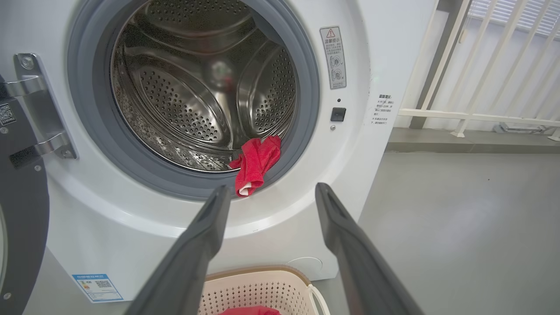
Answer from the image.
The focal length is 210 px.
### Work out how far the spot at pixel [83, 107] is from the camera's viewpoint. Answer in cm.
About 27.1 centimeters from the camera.

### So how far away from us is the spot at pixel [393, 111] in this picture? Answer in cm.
Close to 33.4 centimeters.

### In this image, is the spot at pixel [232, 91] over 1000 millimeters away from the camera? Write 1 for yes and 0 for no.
0

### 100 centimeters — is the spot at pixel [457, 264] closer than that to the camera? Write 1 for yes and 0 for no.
1

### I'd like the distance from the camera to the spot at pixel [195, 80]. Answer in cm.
Close to 60.6 centimeters.

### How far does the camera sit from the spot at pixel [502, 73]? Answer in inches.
It's about 55.8 inches away.

